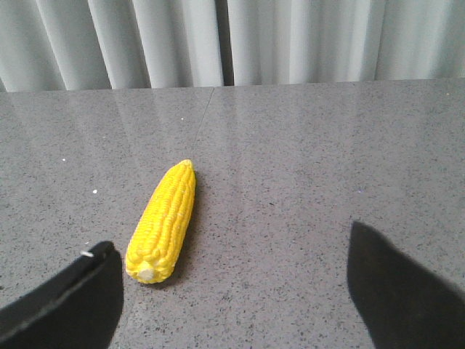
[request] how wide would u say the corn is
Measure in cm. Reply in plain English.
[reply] For the corn, the width is 4.5 centimetres.
